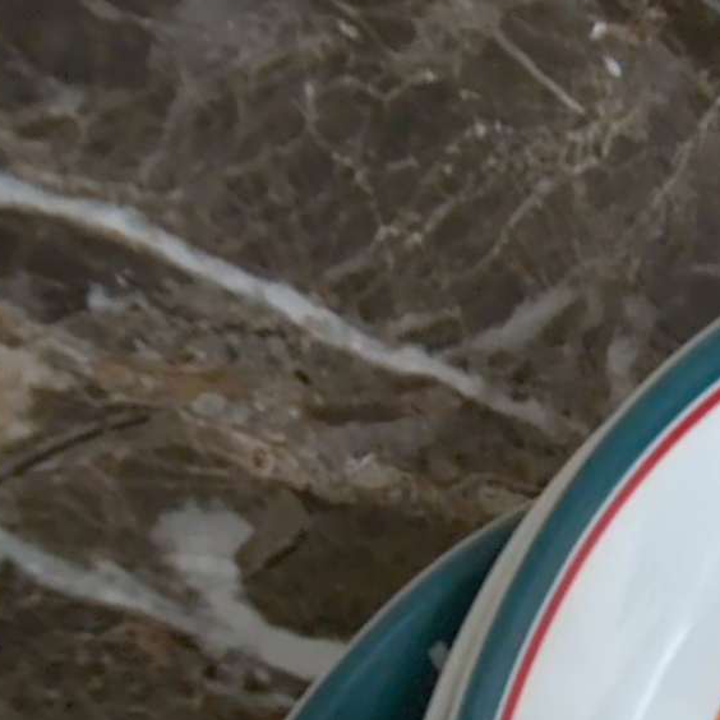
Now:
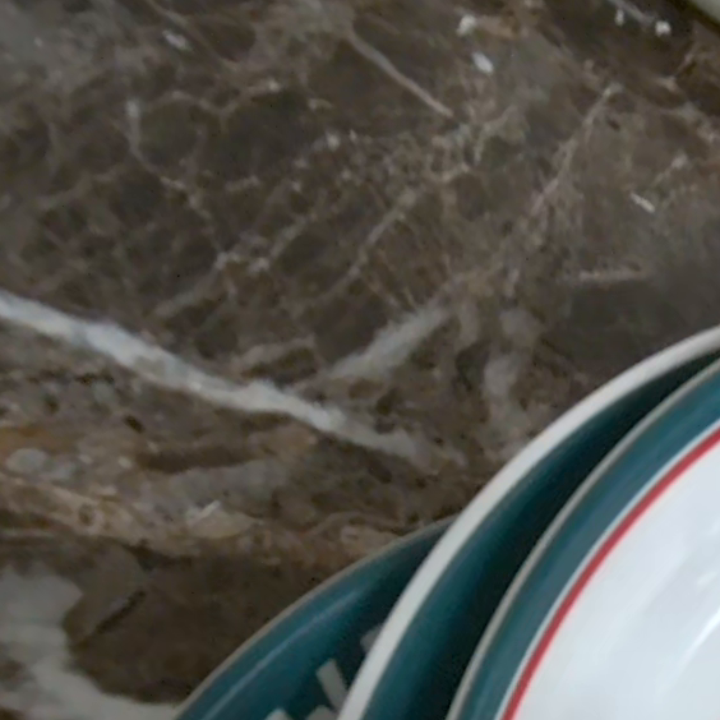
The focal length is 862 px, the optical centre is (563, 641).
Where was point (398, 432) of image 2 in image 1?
[531, 401]
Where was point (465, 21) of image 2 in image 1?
[597, 27]
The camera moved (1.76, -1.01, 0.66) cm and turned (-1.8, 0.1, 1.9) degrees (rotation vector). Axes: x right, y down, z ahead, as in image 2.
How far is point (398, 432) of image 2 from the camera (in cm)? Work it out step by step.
Match in image 1: (531, 401)
Lens distortion: small, but non-square pixels can throw off triangulation
Depth ~ 12.5 cm
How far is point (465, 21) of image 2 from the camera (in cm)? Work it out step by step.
Match in image 1: (597, 27)
Lens distortion: small, but non-square pixels can throw off triangulation
Depth ~ 13.6 cm
